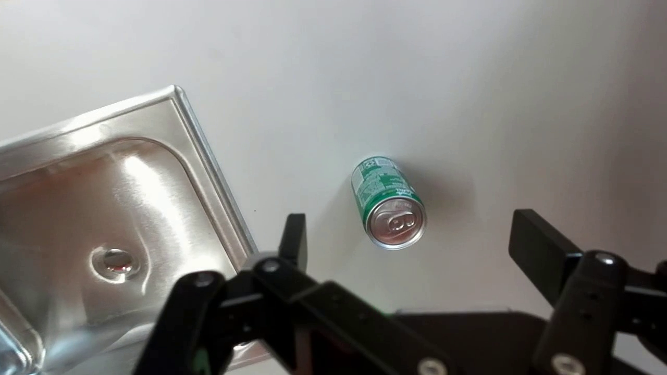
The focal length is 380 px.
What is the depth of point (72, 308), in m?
0.574
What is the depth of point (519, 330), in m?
0.087
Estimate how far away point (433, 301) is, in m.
0.506
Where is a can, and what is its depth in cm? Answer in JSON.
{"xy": [390, 204], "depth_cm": 33.0}
